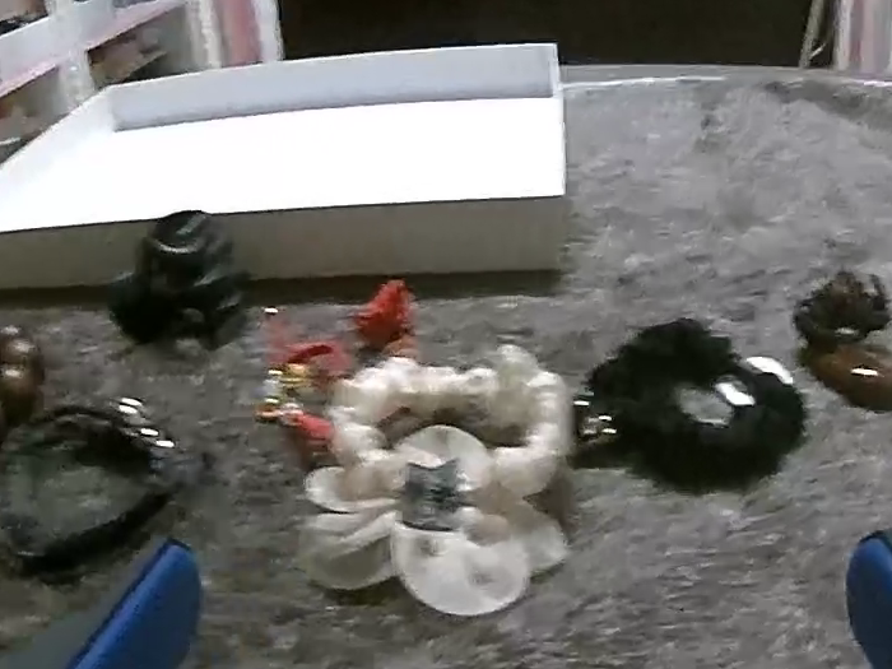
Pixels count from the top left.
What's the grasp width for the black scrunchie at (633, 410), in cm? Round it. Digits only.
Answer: 6
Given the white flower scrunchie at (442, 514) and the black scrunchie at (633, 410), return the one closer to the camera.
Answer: white flower scrunchie
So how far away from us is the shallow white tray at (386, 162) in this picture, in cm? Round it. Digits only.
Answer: 43
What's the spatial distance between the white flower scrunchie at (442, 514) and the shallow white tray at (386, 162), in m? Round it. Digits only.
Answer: 0.28
